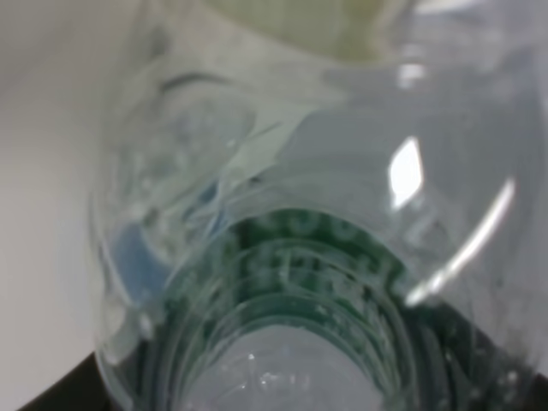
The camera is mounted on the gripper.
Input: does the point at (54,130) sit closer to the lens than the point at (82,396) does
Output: no
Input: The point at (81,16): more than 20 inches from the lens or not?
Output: no
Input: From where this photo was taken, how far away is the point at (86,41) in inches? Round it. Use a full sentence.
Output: Relative to the camera, the point at (86,41) sits at a depth of 10 inches.
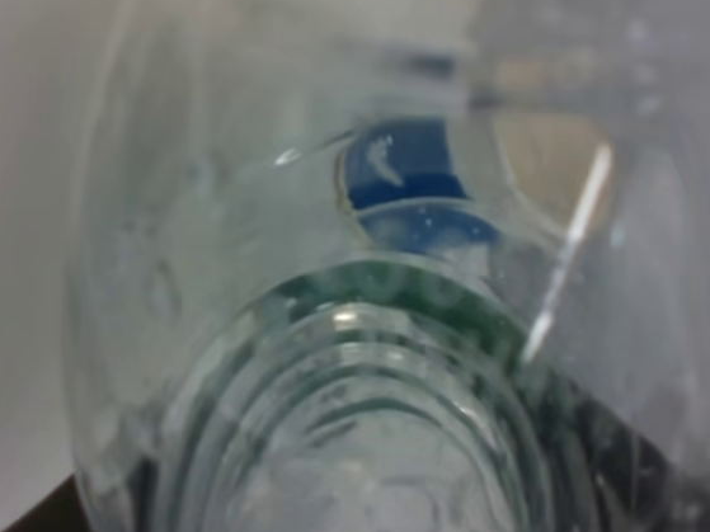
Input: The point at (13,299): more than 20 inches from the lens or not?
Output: no
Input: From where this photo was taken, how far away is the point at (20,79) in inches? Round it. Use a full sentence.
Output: Relative to the camera, the point at (20,79) sits at a depth of 9 inches.
